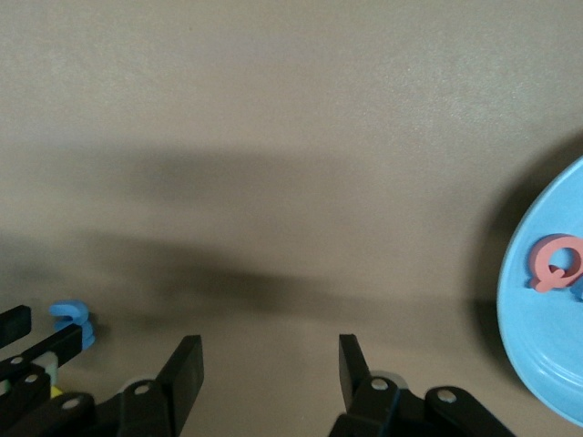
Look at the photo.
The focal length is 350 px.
<question>Depth reading at the spot at (113, 87)?</question>
<answer>21.6cm.</answer>
<question>Depth reading at the spot at (560, 218)?</question>
<answer>20.4cm.</answer>
<question>Depth reading at the spot at (551, 308)?</question>
<answer>21.7cm.</answer>
<question>Depth reading at the spot at (308, 127)?</question>
<answer>21.0cm.</answer>
<question>Depth reading at the spot at (62, 42)?</question>
<answer>21.2cm.</answer>
<question>Depth reading at the spot at (366, 31)?</question>
<answer>19.5cm.</answer>
